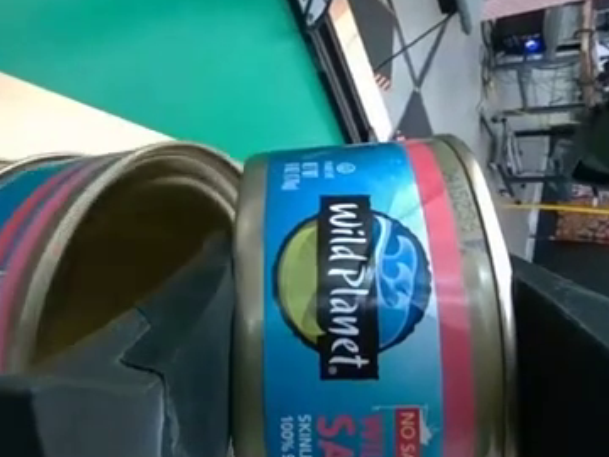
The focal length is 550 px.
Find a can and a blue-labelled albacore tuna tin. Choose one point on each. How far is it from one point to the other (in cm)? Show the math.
Can: pixel (51, 247), depth ≈ 10.5 cm
Blue-labelled albacore tuna tin: pixel (374, 339), depth ≈ 8.3 cm
Difference in the image plane ≈ 6.0 cm
Depth difference = 10.5 - 8.3 = 2.2 cm
Distance = √(difference in the image plane² + depth difference²) = √(6.0² + 2.2²) = 6.4 cm
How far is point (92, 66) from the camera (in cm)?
52.0
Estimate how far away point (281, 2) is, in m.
0.797
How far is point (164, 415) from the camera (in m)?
0.065
